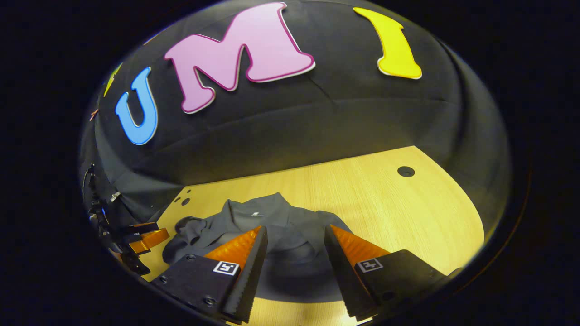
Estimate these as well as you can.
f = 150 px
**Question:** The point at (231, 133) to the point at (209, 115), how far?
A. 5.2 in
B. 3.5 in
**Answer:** B.

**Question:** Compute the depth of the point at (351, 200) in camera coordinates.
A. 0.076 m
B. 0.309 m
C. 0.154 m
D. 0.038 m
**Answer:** B.

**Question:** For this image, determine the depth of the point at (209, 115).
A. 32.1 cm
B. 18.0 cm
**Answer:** A.

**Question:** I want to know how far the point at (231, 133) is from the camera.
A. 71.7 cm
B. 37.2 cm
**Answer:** B.

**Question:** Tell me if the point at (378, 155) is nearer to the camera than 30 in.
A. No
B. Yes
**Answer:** B.

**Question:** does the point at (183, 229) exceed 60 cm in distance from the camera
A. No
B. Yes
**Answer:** A.

